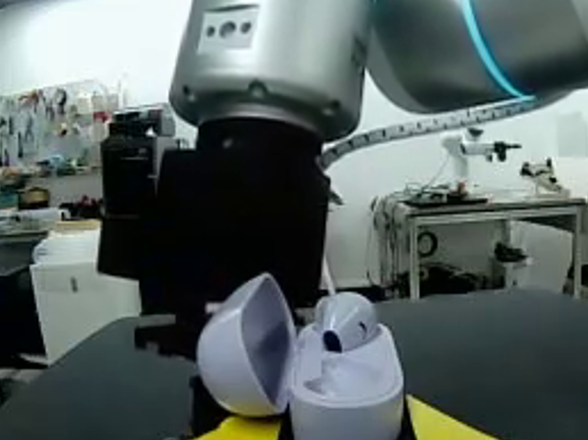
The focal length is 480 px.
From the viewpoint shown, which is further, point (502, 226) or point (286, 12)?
point (502, 226)

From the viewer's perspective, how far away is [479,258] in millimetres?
3139

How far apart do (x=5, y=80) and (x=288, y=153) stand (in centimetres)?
389.6

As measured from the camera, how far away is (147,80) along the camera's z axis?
3.084 metres

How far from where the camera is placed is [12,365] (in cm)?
215.1

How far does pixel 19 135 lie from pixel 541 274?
3823 mm

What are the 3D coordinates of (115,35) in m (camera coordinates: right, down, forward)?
(-1.303, -1.296, 3.090)

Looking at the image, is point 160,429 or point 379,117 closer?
point 160,429

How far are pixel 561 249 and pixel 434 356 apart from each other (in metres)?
2.497

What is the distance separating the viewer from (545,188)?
91.38 inches

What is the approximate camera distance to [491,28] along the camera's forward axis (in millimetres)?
221

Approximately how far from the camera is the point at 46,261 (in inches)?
79.80

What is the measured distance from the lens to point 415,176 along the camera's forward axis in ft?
9.800

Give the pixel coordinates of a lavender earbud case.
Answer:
[345, 411]

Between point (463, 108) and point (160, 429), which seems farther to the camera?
point (160, 429)

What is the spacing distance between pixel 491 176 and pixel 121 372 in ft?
8.642

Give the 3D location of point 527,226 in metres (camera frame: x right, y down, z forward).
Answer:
(1.516, 0.045, 2.879)

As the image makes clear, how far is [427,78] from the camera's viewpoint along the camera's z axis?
25.0cm
